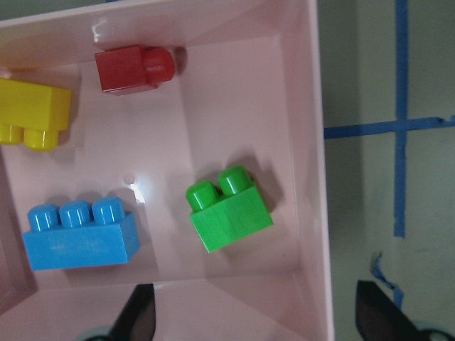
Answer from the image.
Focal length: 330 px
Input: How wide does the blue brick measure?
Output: approximately 6.0 cm
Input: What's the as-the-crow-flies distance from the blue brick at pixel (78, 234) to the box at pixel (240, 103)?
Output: approximately 18.5 cm
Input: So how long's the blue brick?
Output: approximately 9.9 cm
